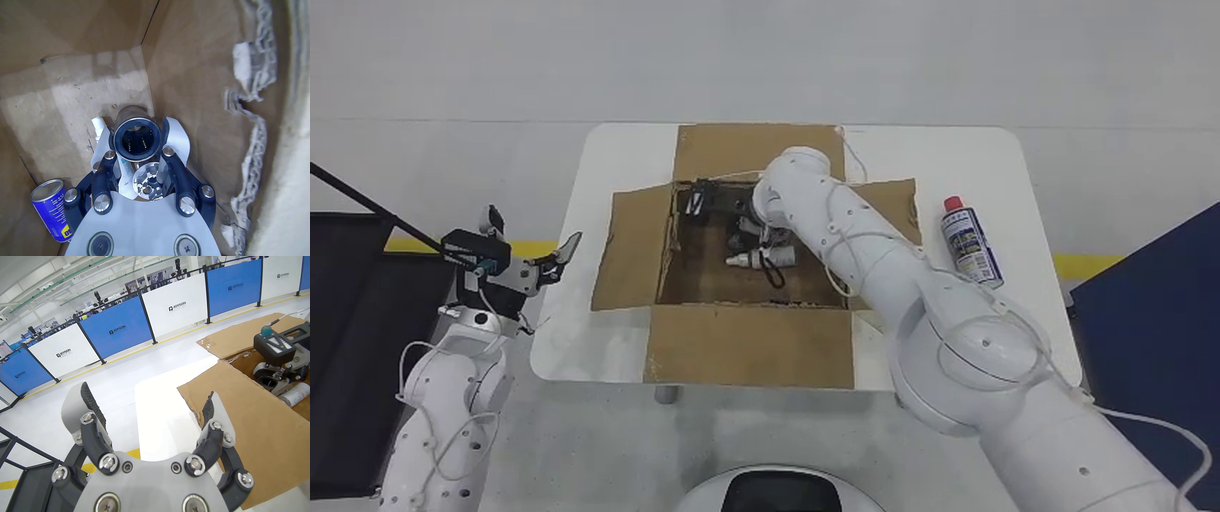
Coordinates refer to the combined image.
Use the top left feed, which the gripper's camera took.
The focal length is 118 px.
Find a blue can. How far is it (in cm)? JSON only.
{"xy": [52, 208], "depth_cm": 15.8}
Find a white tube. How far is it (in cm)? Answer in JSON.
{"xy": [99, 125], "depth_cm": 16.5}
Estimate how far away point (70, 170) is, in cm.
19.1
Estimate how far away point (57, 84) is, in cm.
15.7
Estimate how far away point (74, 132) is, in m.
0.177
